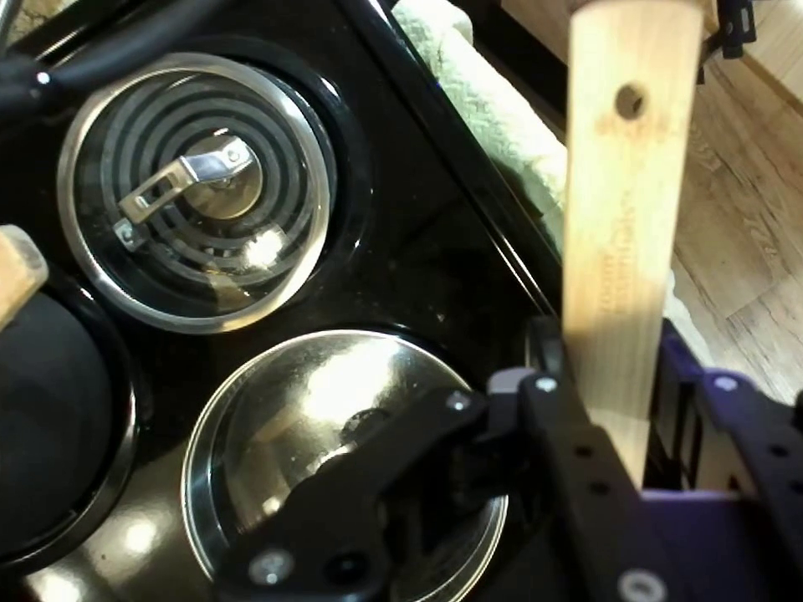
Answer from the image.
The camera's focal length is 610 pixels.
To end up at the burner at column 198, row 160, does the pale wooden handle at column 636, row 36 have to move farther from the camera or closer to it?

farther

Relative to the pale wooden handle, tell me if the burner is right or left in the image.

left

If the gripper fingers can only open to 10 cm, is the burner too wide to fit between them? Answer yes or no.

yes

